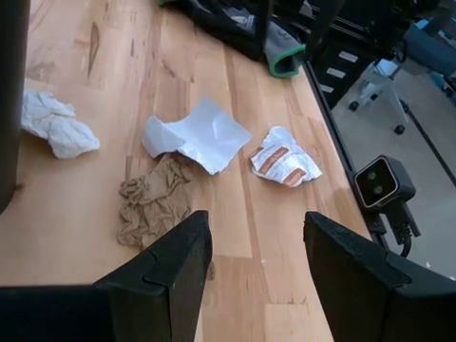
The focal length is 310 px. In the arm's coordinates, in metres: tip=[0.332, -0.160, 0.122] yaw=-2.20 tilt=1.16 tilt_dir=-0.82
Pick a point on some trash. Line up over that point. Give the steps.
Trash: pixel (284, 165)
Where the gripper would land: (170, 331)
Offset right in the image ≈ 0.087 m
Offset up in the image ≈ 0.156 m
Image right, in the arm's axes = (cos(yaw), sin(yaw)) = (cos(-2.20), sin(-2.20)) = (-0.589, -0.808)
Image up, in the arm's axes = (-sin(yaw), cos(yaw)) = (0.808, -0.589)
Move = offset right × image right + offset up × image up = 0.087 × (-0.589, -0.808) + 0.156 × (0.808, -0.589) = (0.075, -0.162) m
Goal = tip + move = (0.332, -0.160) + (0.075, -0.162) = (0.407, -0.322) m
Distance to move = √(0.075² + (-0.162)²) = 0.179 m
Lined up before the move (within 0.02 m)? 0.179 ≥ 0.02, so no
